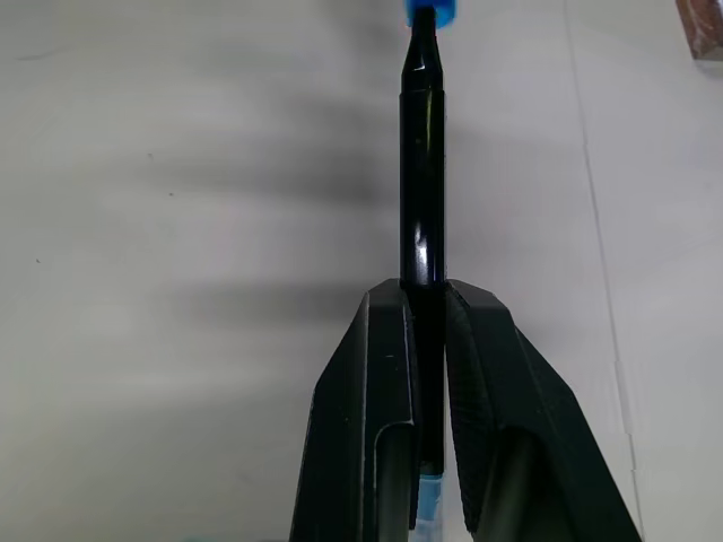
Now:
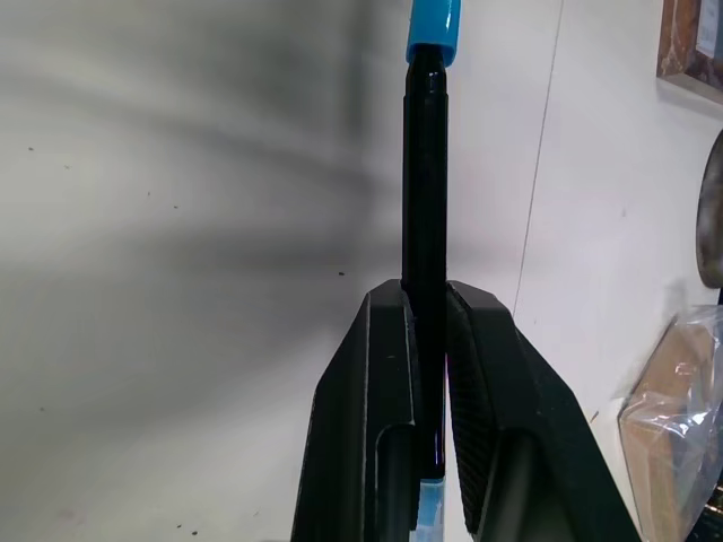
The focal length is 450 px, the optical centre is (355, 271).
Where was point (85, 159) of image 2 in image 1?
[218, 215]
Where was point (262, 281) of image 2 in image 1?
[354, 286]
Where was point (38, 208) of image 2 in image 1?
[195, 250]
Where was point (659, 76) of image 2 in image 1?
[696, 58]
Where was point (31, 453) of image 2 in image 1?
[211, 424]
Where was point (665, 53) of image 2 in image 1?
[694, 37]
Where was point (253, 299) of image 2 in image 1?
[350, 300]
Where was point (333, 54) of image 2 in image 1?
[371, 112]
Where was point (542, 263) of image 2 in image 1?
[620, 247]
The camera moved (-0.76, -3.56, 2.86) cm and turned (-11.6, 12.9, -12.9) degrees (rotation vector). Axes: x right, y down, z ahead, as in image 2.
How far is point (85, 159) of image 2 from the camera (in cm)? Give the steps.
Match in image 1: (218, 215)
Lens distortion: small
Corrected for the turn = (218, 215) rotated by (11.6, -12.9, 12.9) degrees = (116, 61)
Shift in y = 61 - 159 = -98 px
Pixels from centre = 61 - 271 = -210 px
Depth = (focal length × move down - pixels from centre × move ahead) / shift = (450 × (-3.56) - (-210) × 2.86) / (-98) = (-1602 - (-600.6)) / (-98) = -1001.4 / (-98) = 10.2 cm
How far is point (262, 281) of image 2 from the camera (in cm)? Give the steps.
Match in image 1: (354, 286)
Lens distortion: small
Corrected for the turn = (354, 286) rotated by (11.6, -12.9, 12.9) degrees = (258, 181)
Shift in y = 181 - 281 = -100 px
Pixels from centre = 181 - 271 = -90 px
Depth = (focal length × move down - pixels from centre × move ahead) / shift = (450 × (-3.56) - (-90) × 2.86) / (-100) = (-1602 - (-257.4)) / (-100) = -1344.6 / (-100) = 13.4 cm
